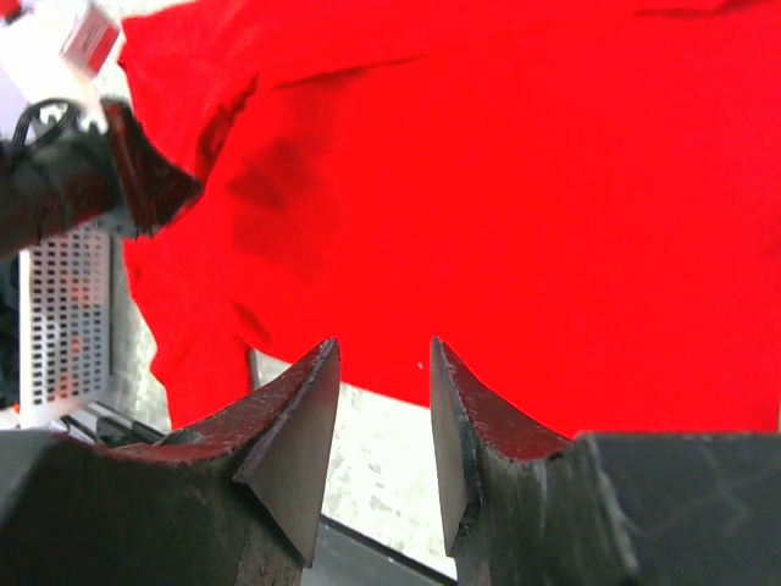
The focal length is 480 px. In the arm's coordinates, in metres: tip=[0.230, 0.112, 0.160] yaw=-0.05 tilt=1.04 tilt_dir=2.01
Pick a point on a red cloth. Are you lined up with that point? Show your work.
Red cloth: pixel (538, 186)
Spot straight below the gripper: (561, 322)
Offset right in the image: about -0.013 m
Offset up in the image: about 0.076 m
Image right, in the arm's axes = (cos(yaw), sin(yaw)) = (cos(-0.05), sin(-0.05)) = (0.999, -0.050)
Image up, in the arm's axes = (-sin(yaw), cos(yaw)) = (0.050, 0.999)
Move = offset right * image right + offset up * image up = -0.013 * (0.999, -0.050) + 0.076 * (0.050, 0.999) = (-0.009, 0.077) m
Goal = tip + move = (0.230, 0.112) + (-0.009, 0.077) = (0.221, 0.189) m
Distance to move = sqrt((-0.009)^2 + 0.077^2) = 0.078 m
Lined up (within 0.02 m)? 0.078 >= 0.02, so no
